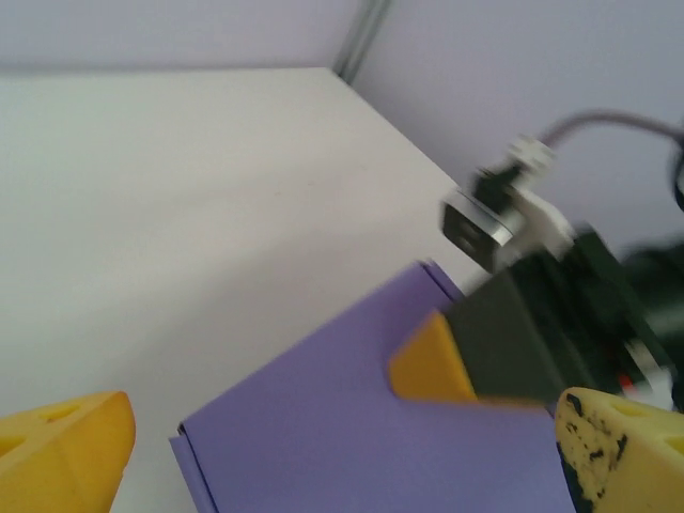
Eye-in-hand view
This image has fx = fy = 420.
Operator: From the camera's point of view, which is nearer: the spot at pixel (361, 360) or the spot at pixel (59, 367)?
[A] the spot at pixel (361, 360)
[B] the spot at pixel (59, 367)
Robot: A
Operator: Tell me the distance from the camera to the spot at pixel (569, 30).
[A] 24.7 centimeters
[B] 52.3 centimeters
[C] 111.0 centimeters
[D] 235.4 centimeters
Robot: B
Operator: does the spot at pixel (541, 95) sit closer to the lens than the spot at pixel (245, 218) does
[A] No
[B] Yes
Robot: A
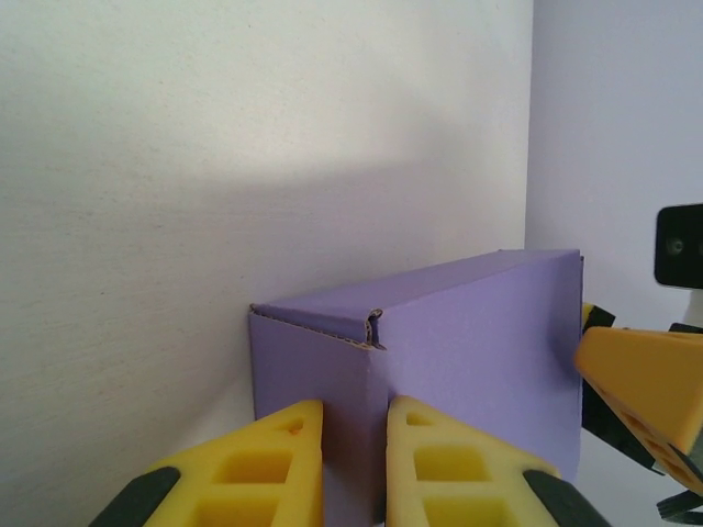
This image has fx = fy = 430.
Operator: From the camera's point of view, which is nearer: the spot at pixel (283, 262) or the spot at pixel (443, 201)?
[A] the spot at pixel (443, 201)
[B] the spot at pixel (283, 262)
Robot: B
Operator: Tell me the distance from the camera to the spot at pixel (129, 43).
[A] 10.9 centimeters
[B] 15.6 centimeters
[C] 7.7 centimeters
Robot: C
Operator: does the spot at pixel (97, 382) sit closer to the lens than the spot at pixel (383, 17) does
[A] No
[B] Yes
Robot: B
